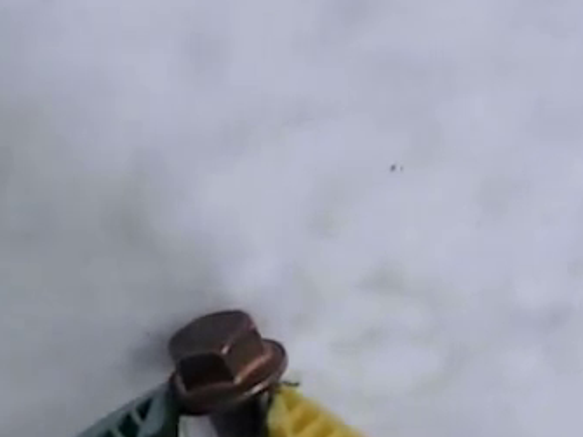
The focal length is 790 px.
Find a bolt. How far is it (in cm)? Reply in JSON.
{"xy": [227, 359], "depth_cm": 11.4}
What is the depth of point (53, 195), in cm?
11.4
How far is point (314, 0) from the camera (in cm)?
11.0
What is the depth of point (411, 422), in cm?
13.1
